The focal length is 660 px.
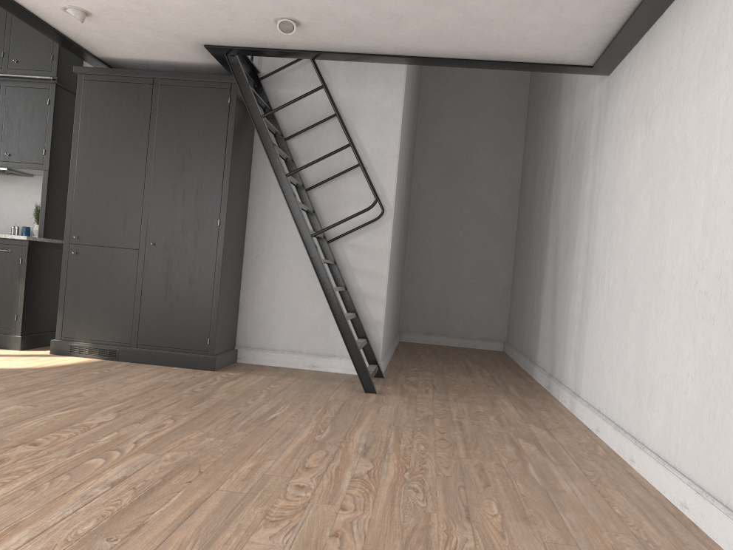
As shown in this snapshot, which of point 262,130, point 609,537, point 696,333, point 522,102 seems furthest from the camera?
point 522,102

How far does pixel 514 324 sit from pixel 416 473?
5.80 metres

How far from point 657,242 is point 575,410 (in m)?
1.74

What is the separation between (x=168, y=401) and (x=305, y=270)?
2113 mm

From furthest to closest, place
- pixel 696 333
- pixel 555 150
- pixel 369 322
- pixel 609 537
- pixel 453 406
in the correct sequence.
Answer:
1. pixel 555 150
2. pixel 369 322
3. pixel 453 406
4. pixel 696 333
5. pixel 609 537

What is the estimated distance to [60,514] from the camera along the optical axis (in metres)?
2.11

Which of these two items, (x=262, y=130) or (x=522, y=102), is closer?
(x=262, y=130)

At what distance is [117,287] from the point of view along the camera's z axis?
534 centimetres

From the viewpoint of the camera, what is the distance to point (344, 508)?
240cm

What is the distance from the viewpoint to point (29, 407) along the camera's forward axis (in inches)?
138

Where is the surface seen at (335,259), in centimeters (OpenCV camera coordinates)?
(-27, -14, 579)

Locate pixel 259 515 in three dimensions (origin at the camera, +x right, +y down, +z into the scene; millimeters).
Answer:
(-370, 834, 2261)

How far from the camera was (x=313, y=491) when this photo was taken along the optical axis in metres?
2.56

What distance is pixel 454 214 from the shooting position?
364 inches

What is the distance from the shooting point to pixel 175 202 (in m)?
5.30

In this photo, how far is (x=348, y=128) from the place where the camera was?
579cm

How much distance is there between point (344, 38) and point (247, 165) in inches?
66.0

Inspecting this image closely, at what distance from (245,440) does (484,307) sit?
6.37 meters

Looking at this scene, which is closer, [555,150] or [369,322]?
[369,322]

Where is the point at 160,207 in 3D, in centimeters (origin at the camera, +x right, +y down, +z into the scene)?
(-167, -55, 531)

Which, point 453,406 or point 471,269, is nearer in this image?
point 453,406

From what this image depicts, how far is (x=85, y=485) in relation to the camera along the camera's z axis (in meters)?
2.40

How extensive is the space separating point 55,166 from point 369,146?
274cm
